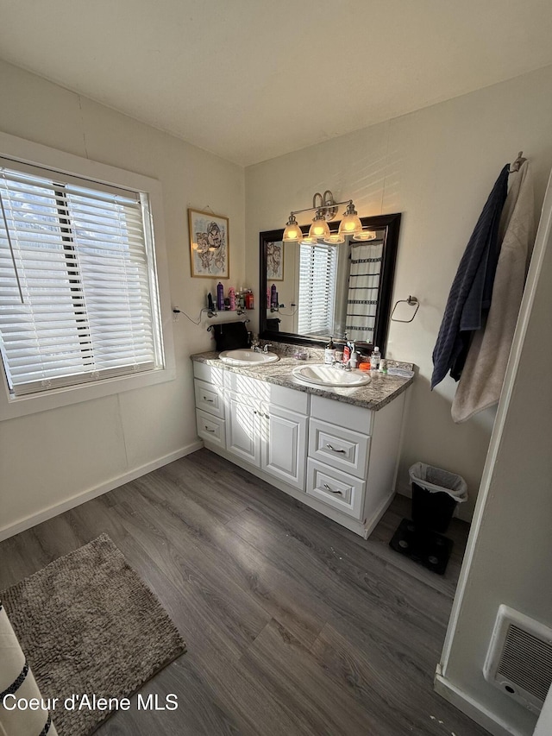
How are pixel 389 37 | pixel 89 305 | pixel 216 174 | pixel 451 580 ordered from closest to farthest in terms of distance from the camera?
pixel 389 37
pixel 451 580
pixel 89 305
pixel 216 174

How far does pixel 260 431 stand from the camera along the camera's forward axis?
6.77 feet

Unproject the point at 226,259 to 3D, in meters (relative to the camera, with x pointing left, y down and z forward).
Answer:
(0.42, -0.92, 2.49)

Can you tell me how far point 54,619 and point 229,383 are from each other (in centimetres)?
145

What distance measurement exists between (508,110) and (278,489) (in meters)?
2.48

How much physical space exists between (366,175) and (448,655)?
2.38 metres

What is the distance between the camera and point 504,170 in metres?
1.42

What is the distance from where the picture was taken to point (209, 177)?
7.41 ft

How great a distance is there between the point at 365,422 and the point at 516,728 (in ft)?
3.53

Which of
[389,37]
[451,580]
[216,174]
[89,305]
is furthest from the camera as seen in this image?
[216,174]

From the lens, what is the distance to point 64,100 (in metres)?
1.56

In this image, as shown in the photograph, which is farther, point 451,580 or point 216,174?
point 216,174

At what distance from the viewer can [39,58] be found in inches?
53.4

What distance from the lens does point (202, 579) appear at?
1.45 meters

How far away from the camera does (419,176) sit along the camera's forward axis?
1707 mm

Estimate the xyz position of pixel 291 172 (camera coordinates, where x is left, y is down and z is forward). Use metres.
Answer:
(-0.11, -1.46, 2.21)

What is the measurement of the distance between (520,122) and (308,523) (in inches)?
93.2

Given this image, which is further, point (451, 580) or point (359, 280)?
point (359, 280)

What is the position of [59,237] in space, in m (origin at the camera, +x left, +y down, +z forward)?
(1.20, -0.73, 1.64)

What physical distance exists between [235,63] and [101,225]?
3.66ft

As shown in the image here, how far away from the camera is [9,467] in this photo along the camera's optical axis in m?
1.64

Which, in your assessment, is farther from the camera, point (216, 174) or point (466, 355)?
point (216, 174)

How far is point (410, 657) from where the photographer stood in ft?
3.82
